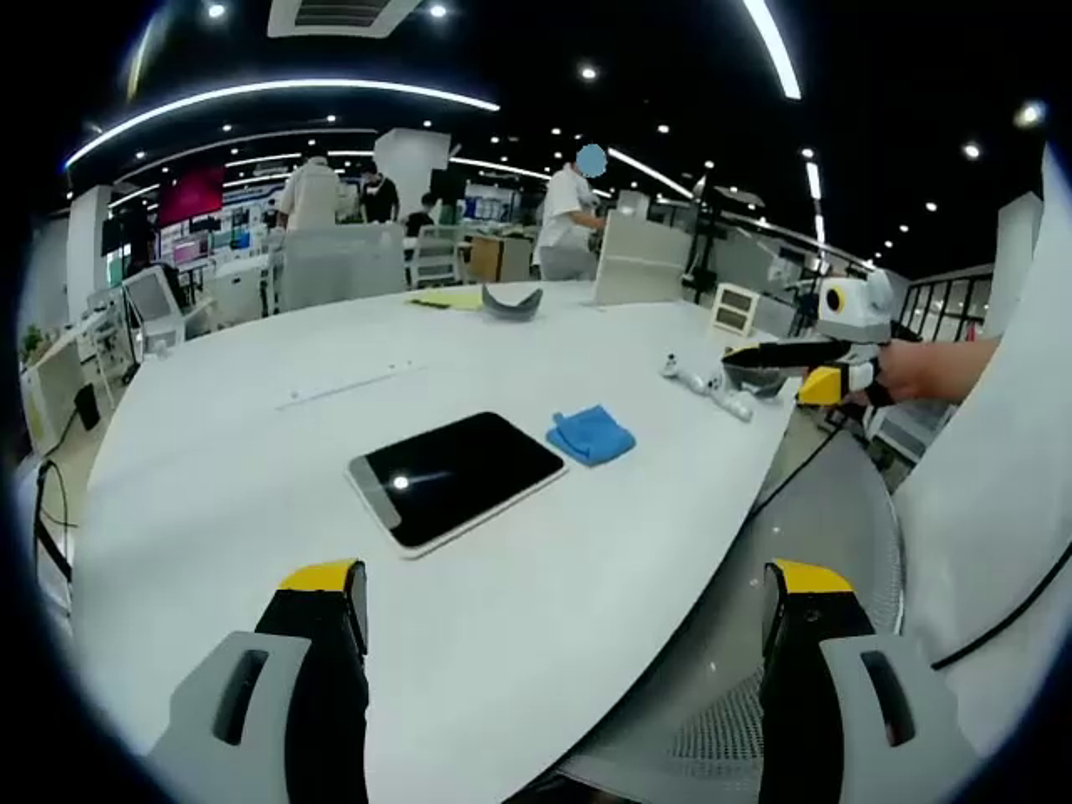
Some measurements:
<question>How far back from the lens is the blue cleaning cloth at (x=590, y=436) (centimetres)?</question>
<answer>about 49.3 cm</answer>
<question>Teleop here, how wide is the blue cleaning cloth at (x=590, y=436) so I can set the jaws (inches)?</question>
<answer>about 3.7 in</answer>
